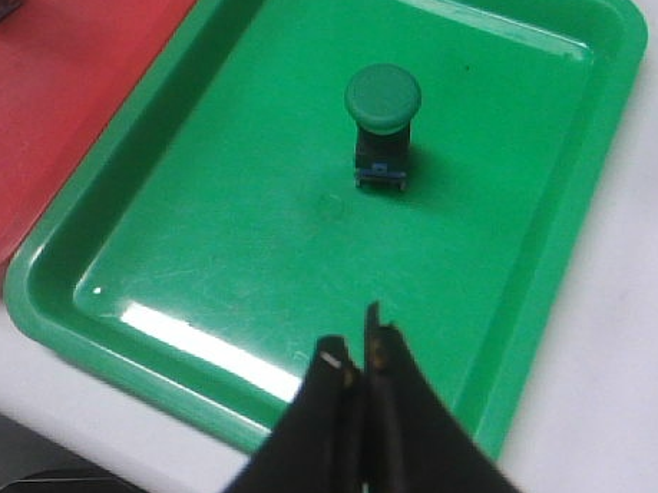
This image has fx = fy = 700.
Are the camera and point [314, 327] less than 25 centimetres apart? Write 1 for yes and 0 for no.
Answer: 0
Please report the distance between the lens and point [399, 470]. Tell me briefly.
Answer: Depth: 8 centimetres.
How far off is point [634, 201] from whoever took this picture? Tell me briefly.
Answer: Approximately 40 centimetres.
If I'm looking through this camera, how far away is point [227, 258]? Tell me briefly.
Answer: Around 39 centimetres.
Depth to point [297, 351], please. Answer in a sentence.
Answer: I'd estimate 37 centimetres.
